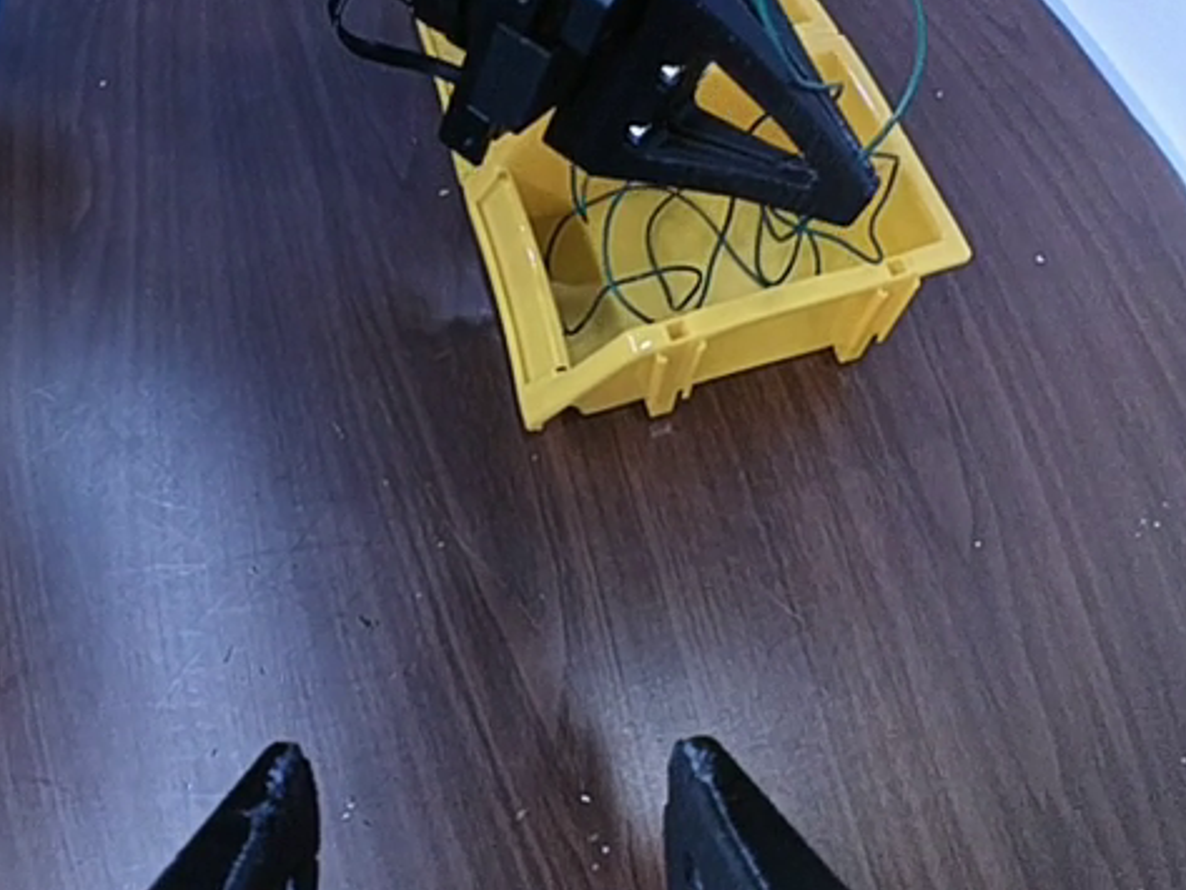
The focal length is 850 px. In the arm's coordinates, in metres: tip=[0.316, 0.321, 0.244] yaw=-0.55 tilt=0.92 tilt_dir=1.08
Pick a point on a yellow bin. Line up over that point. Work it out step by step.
Yellow bin: at (768, 317)
Spot straight below the gripper: (539, 768)
Error right in the image ~ 0.089 m
Error up in the image ~ 0.146 m
Image right, in the arm's axes = (cos(yaw), sin(yaw)) = (cos(-0.55), sin(-0.55)) = (0.853, -0.523)
Image up, in the arm's axes = (-sin(yaw), cos(yaw)) = (0.523, 0.853)
Move = error right * image right + error up * image up = 0.089 * (0.853, -0.523) + 0.146 * (0.523, 0.853) = (0.152, 0.078) m
New position = tip + move = (0.316, 0.321) + (0.152, 0.078) = (0.468, 0.399) m
Length of the move = sqrt(0.152**2 + 0.078**2) = 0.171 m
Lined up before the move (within 0.02 m)? 0.171 >= 0.02, so no
